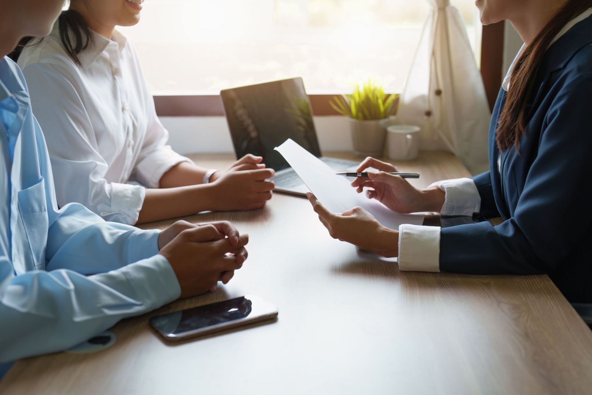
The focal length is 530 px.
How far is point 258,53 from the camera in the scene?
2121 millimetres

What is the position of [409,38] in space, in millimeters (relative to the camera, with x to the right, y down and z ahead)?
(441, -618, 2066)

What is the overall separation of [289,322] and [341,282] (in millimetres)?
157

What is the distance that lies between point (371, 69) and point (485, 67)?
424 millimetres

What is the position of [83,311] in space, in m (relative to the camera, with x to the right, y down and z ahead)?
(-0.29, 0.15, 0.72)

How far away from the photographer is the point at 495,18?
1136mm

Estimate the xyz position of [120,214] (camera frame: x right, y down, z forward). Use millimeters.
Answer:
(-395, 38, 1193)

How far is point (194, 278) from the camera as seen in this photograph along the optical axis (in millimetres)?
832

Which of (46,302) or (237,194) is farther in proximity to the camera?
(237,194)

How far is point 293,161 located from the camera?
1213 mm

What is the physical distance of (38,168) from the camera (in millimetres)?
918

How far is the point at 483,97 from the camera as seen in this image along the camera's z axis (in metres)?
1.85

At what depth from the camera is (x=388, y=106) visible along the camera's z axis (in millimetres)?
1824

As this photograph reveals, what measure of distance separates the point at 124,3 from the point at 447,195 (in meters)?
0.92

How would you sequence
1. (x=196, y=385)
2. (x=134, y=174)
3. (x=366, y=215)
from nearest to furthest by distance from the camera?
(x=196, y=385) → (x=366, y=215) → (x=134, y=174)

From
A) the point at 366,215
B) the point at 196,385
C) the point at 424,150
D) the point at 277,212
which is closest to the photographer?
the point at 196,385

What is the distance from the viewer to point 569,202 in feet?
2.83

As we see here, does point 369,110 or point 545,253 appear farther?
point 369,110

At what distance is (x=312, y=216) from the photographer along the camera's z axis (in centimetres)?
124

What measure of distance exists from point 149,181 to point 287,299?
88 cm

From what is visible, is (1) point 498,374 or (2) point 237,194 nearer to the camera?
(1) point 498,374

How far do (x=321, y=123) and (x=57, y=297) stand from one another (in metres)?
1.40

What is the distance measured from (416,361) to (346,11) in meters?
1.66
